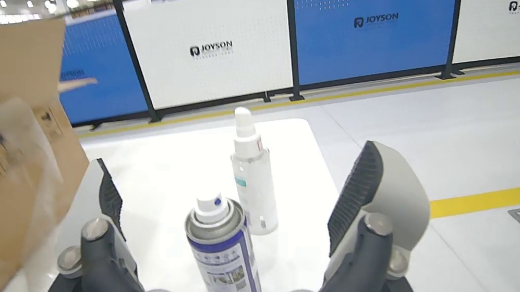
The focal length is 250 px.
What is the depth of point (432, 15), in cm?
213.9
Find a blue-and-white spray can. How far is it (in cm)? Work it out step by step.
Position in the image: (224, 253)
Opposite edges: (194, 257), (252, 245)
Size in pixels = √((252 - 194)² + (257 - 245)²) = 59 px
Actual size ≈ 4.1 cm
Depth = focal length × actual size / size in pixels = 250 × 4.1 / 59 = 17.4 cm
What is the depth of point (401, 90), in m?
2.154
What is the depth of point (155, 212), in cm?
35.6
